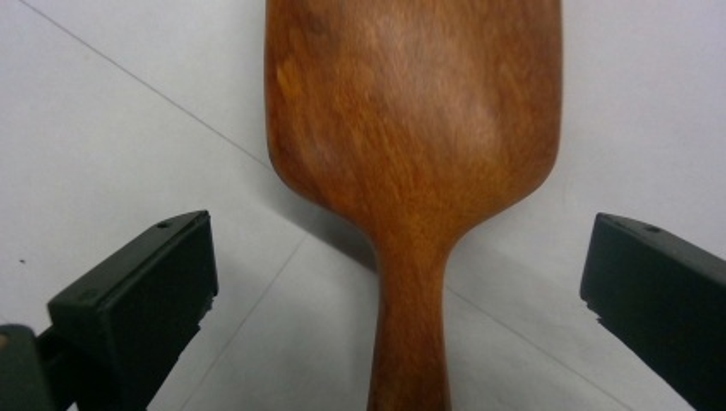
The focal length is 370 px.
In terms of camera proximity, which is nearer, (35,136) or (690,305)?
(690,305)

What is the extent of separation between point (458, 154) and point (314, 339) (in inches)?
3.13

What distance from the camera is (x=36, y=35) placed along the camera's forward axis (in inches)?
5.67

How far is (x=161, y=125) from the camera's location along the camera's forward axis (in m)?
0.14

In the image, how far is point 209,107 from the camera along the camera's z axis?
138 mm

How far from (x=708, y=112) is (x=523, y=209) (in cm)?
8.0

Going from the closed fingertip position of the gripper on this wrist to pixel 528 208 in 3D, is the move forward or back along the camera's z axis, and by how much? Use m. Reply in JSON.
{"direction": "forward", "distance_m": 0.019}

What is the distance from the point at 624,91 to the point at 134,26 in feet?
0.62

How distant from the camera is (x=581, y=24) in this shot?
5.66 inches

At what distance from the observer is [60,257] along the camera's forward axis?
0.424 feet

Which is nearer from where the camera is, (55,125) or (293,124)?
(293,124)

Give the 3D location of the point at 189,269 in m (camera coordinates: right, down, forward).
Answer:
(-0.036, 0.013, 0.076)

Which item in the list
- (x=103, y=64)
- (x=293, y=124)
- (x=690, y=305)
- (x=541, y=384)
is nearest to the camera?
(x=690, y=305)

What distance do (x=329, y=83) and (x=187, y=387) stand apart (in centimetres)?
10.8

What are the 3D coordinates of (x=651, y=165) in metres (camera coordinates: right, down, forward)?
(0.105, -0.014, 0.134)

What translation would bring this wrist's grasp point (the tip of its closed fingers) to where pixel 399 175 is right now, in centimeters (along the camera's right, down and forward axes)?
(-0.1, -1.3, -3.0)

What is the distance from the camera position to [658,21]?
14.4 centimetres

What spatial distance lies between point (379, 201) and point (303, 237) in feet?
0.18

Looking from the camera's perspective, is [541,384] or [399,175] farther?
[541,384]

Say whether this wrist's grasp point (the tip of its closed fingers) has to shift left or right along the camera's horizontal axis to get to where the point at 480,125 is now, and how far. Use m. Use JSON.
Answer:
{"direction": "right", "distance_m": 0.017}

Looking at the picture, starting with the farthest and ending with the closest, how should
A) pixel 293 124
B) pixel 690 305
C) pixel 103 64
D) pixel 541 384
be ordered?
pixel 103 64
pixel 541 384
pixel 293 124
pixel 690 305

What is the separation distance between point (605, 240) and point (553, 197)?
53 millimetres

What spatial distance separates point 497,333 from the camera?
0.12 m

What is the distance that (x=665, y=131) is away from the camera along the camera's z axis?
13.6 centimetres

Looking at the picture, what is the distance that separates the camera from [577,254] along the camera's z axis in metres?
0.13

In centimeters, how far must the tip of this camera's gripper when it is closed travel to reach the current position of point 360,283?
2.7

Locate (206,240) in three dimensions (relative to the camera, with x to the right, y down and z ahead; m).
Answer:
(-0.035, 0.008, 0.083)
